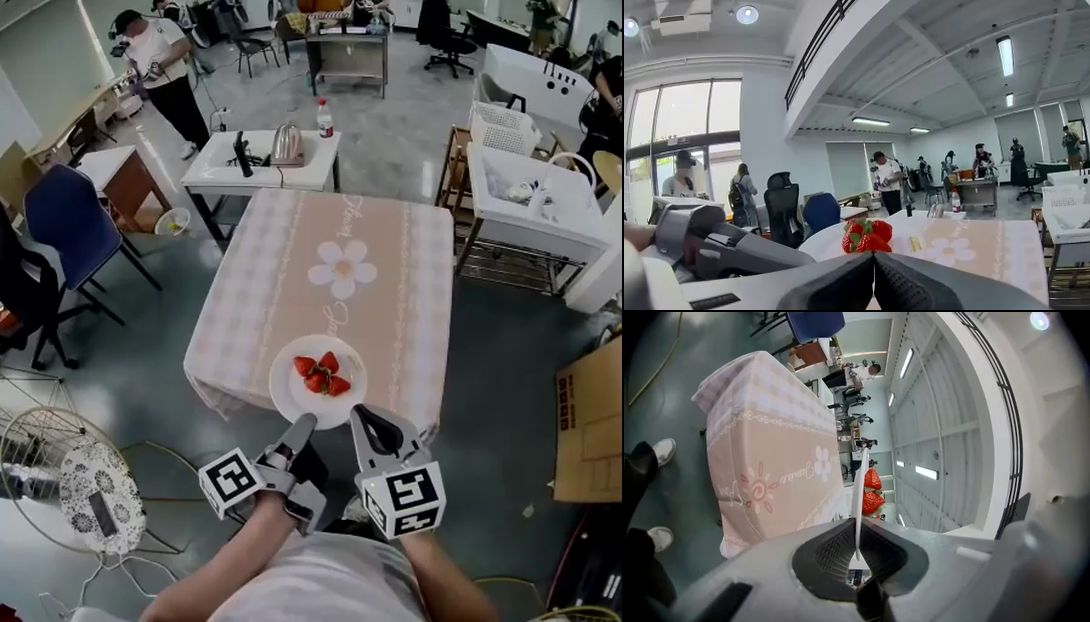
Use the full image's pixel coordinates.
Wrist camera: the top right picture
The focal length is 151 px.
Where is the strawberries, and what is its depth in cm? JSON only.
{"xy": [867, 239], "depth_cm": 15.1}
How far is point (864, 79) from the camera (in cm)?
240.5
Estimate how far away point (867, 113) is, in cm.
359.7
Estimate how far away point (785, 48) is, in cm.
309.9
